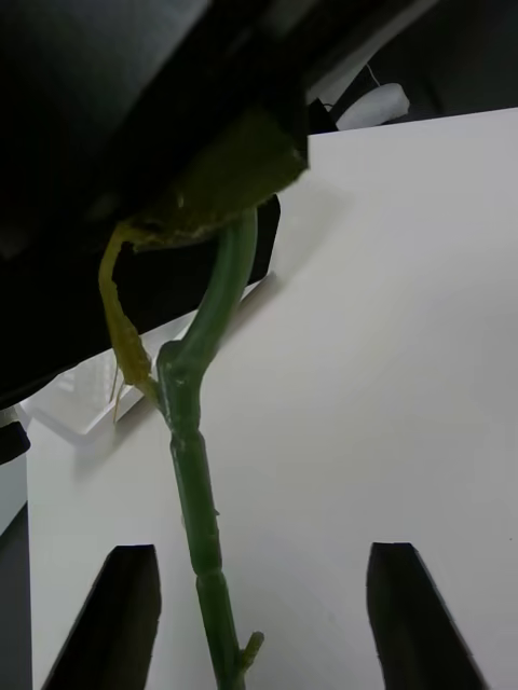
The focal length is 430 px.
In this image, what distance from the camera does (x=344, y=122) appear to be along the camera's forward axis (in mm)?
2003

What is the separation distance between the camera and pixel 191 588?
345mm

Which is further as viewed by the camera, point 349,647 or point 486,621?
point 349,647

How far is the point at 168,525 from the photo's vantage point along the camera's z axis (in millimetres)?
403

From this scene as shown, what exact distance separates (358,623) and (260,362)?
0.250 metres

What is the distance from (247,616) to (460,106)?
1.892 meters

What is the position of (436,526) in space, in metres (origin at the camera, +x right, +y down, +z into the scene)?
(0.107, 0.106, 0.247)

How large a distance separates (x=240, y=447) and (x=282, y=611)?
0.470 ft

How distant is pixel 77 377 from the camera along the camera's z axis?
0.618 m

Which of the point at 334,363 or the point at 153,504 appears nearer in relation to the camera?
the point at 334,363

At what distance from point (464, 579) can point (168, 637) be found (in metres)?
0.236

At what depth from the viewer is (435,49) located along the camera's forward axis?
183.6cm

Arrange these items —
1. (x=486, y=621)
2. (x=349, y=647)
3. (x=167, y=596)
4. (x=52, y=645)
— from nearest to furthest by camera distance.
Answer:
(x=486, y=621) < (x=349, y=647) < (x=167, y=596) < (x=52, y=645)

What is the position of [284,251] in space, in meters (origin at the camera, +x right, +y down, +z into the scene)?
(0.038, -0.118, 0.527)

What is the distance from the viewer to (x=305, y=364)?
0.395 meters

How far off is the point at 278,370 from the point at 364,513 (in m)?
0.168

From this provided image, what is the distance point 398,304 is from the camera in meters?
0.357

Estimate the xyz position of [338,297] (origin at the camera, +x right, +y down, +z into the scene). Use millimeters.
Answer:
(83, -48, 415)

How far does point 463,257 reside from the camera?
338 mm

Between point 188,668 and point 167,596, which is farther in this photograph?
point 167,596

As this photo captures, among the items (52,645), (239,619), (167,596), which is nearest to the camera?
(239,619)

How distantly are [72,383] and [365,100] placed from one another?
1.936 meters

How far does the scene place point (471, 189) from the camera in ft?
1.217
